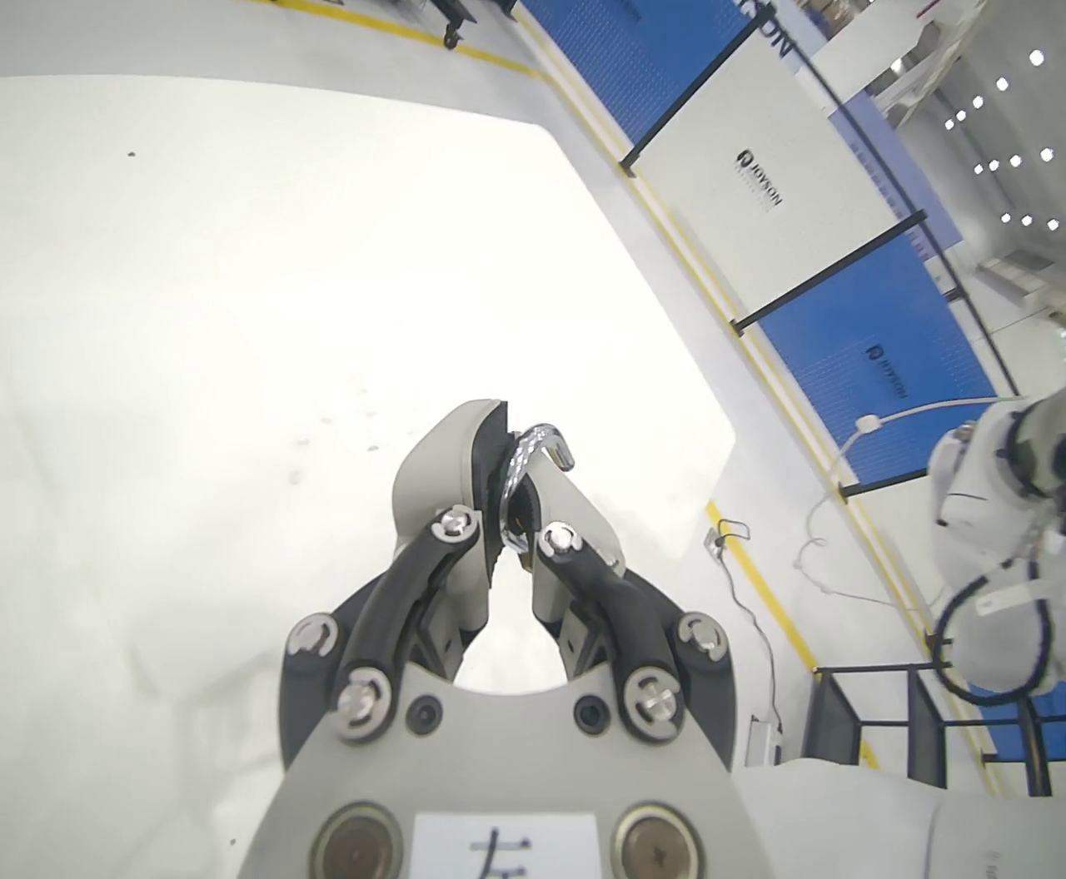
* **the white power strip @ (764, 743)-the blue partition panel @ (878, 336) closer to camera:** the white power strip
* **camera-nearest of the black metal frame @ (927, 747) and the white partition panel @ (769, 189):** the black metal frame
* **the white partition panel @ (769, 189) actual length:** 132 cm
